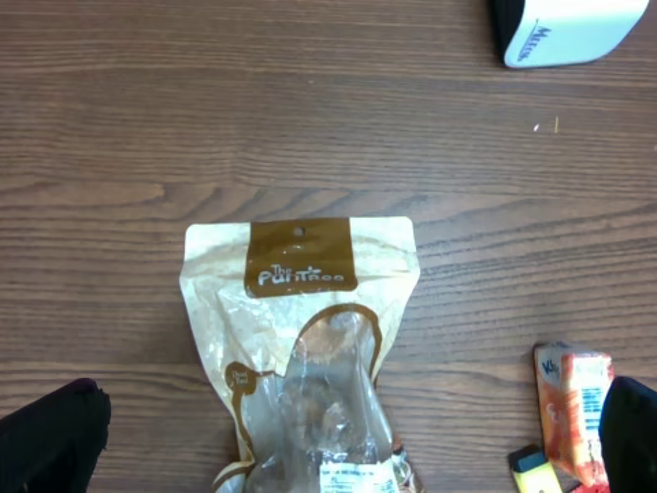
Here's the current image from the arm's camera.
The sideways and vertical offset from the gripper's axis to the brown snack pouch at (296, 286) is 27 mm left and 70 mm down.
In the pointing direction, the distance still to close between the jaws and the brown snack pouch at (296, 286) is 163 mm.
